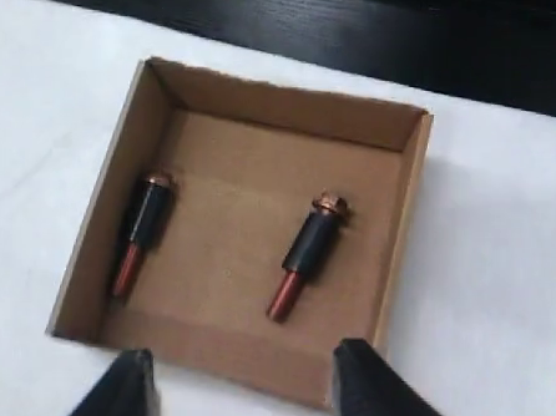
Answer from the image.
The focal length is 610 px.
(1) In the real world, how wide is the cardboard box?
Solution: 15.4 centimeters.
